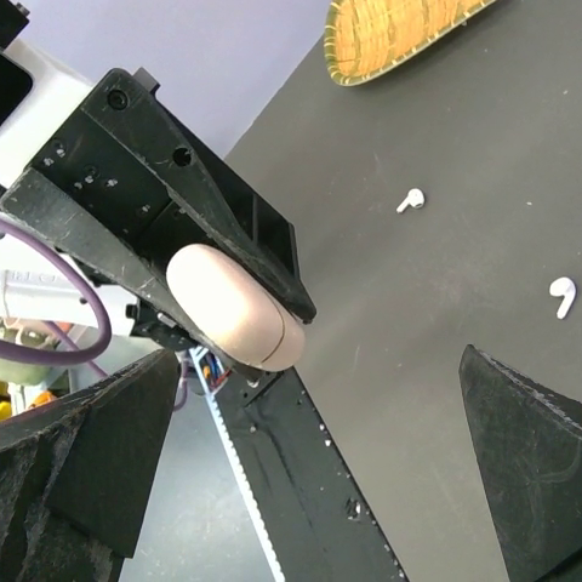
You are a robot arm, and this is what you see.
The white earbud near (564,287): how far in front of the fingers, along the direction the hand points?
16.3 cm.
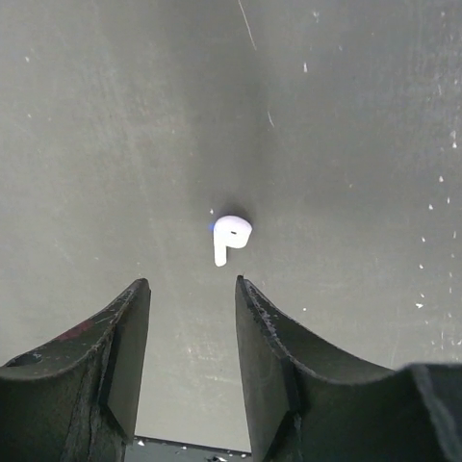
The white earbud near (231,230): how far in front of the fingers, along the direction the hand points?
4.0 cm.
